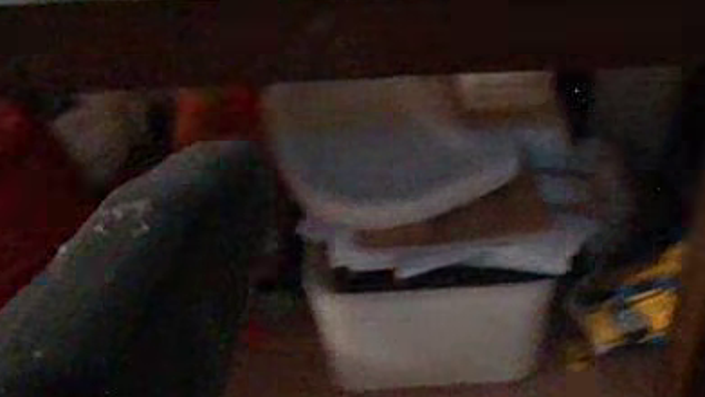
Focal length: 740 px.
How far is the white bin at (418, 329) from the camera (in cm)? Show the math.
True span ≈ 29.6 cm
Edge pixels: (314, 316), (539, 346)
Span in pixels = sqrt((539 - 314)^2 + (346 - 316)^2) = 227 px
Distance = focal length * true span / span in pixels = 740 * 29.6 / 227 = 96.5 cm
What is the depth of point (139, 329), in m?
0.064
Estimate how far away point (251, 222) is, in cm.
9.3
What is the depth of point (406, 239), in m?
0.873
